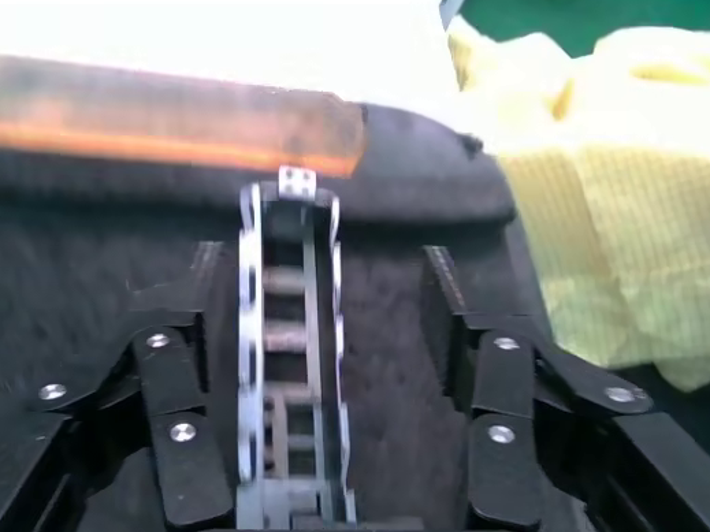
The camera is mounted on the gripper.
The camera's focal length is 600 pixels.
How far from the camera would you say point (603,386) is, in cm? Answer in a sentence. In this image, the depth of point (603,386) is roughly 10.9 cm.
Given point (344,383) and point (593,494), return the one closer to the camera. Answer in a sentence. For point (344,383) versus point (593,494), closer to the camera is point (593,494).
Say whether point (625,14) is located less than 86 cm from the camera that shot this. nope
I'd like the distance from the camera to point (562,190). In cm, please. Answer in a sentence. Judging by eye, point (562,190) is 33.7 cm from the camera.
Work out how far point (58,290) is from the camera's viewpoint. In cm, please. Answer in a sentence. The distance from the camera to point (58,290) is 18.1 cm.
